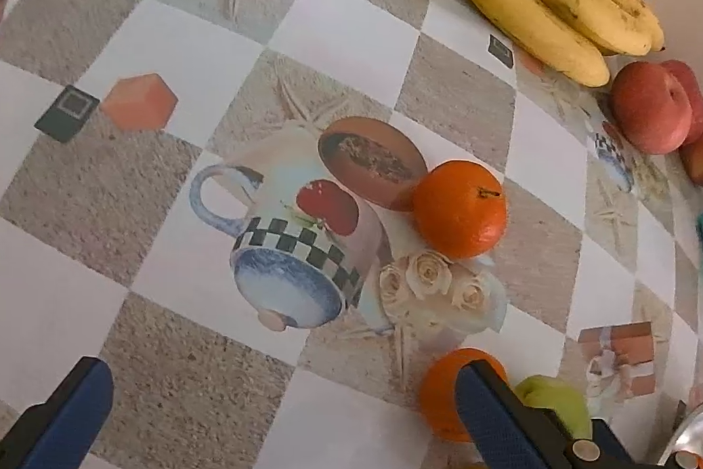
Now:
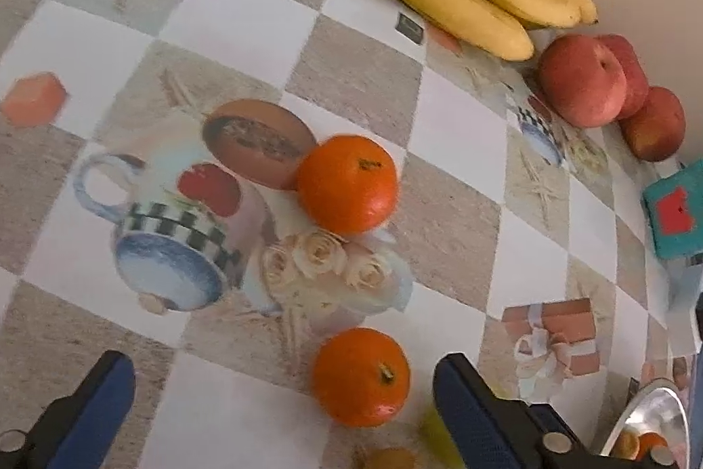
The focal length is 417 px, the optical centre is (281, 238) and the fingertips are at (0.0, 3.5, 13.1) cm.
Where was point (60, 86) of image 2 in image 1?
[168, 90]
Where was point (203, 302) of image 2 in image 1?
[322, 320]
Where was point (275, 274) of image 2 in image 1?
[389, 293]
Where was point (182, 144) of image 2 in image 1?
[299, 159]
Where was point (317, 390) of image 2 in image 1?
[421, 407]
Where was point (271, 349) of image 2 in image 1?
[383, 367]
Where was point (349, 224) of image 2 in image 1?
[464, 249]
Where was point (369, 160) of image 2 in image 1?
[487, 189]
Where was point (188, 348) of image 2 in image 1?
[306, 365]
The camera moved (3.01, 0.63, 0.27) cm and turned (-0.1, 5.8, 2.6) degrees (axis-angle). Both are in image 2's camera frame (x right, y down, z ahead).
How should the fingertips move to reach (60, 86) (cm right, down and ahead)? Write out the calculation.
Same point in image 1: (168, 90)
Lens distortion: too large to triangulate
Depth ≈ 15.6 cm
Right of the camera ≈ -9.7 cm
Down from the camera ≈ -6.7 cm
Offset = (right, down, depth) − fingertips = (-9.7, -6.7, 15.6) − (0.0, 3.5, 13.1) = (-9.7, -10.2, 2.5) cm
Is that point where the fingertips would close? no
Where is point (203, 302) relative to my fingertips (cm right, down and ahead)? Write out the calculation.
Same point in image 1: (322, 320)
Lens distortion: small
Without the rotation = (322, 320) rotated by (0.1, -5.8, -2.6) degrees = (283, 318)
Shift in x = 283 − 203 = 80 px
Pixels from centre = 283 − 281 = 2 px
Depth = (focal length × move right − pixels from centre × move ahead) / shift = (417 × 3.01 − 2 × 0.27) / 80 = (1255.17 − 0.54) / 80 = 1254.63 / 80 = 15.7 cm
Right of the camera = (x − centre x) × depth / focal length = (203 − 281) × 15.7 / 417 = -2.9 cm
Down from the camera = (y − centre y) × depth / focal length = (302 − 238) × 15.7 / 417 = 2.4 cm
Offset = (right, down, depth) − fingertips = (-2.9, 2.4, 15.7) − (0.0, 3.5, 13.1) = (-2.9, -1.1, 2.6) cm
Is that point where the fingertips would close? no
